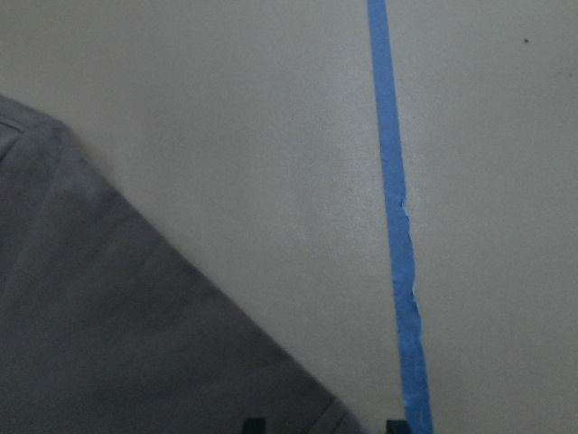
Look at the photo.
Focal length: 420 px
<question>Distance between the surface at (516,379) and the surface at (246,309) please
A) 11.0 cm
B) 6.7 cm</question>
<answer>A</answer>
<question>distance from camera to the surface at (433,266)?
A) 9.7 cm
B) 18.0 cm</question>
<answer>B</answer>
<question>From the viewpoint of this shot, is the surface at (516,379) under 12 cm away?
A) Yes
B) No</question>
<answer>B</answer>
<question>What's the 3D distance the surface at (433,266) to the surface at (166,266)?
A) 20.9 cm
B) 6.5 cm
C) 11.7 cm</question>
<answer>C</answer>
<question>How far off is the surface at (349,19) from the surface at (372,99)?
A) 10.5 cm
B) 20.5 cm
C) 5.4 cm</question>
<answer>C</answer>
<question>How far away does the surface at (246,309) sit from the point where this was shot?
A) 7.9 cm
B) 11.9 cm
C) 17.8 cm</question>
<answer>C</answer>
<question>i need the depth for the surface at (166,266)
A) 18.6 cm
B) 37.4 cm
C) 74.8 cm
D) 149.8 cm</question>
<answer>A</answer>
